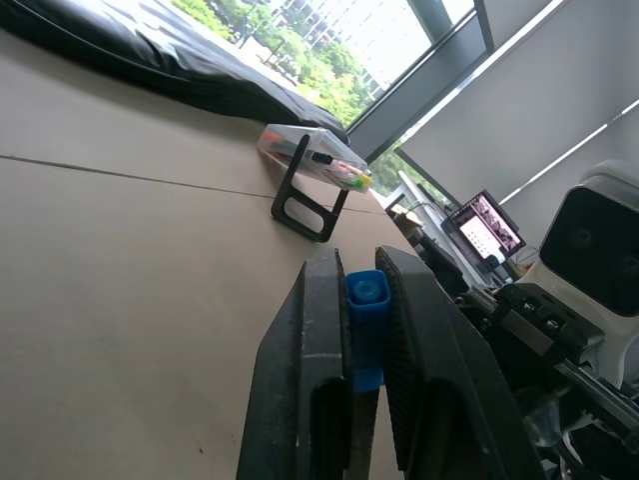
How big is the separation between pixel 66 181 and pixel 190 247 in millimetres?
78

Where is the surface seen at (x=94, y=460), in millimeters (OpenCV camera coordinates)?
(-81, 77, 140)

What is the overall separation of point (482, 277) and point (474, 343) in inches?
44.03

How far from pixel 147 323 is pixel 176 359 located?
0.023 m

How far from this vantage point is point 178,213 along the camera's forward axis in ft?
0.881

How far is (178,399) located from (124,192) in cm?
13.4

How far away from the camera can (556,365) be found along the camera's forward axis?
147mm

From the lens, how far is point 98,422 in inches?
5.88

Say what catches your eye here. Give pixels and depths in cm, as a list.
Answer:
- blue cap [366,301]: 8.1 cm

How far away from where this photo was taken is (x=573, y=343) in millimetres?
143

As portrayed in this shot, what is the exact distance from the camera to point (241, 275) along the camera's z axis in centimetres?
27.7

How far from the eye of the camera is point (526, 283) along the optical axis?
0.171m

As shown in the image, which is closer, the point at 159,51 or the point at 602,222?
the point at 602,222

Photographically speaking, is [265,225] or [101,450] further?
[265,225]

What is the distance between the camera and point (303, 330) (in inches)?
2.64

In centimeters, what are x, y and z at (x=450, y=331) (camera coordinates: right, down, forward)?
(2.3, 1.5, 6.8)

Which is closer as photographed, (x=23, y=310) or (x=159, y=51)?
(x=23, y=310)

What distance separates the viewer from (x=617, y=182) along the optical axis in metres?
0.143
